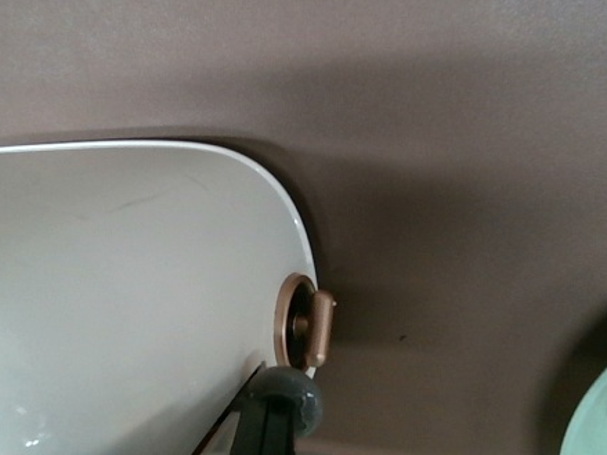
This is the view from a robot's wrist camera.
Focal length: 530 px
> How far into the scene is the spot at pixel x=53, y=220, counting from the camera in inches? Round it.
About 6 in
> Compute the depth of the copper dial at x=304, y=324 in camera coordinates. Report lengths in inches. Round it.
About 8 in
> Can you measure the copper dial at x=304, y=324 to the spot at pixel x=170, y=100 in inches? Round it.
About 5 in
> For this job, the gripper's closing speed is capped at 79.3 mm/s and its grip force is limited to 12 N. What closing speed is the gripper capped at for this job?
The gripper's closing speed is capped at 79.3 mm/s.
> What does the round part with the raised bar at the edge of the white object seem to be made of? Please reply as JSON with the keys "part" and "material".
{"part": "round part with a raised bar", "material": "copper-coloured metal, or something finished to look like it"}
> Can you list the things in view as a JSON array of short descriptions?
["white object with a rounded corner", "copper-coloured round part with a raised bar", "dark gripper finger with a rounded grey tip", "pale green object at the edge of the photo", "brown surface"]
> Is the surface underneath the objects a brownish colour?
Yes, the surface is a brownish colour.
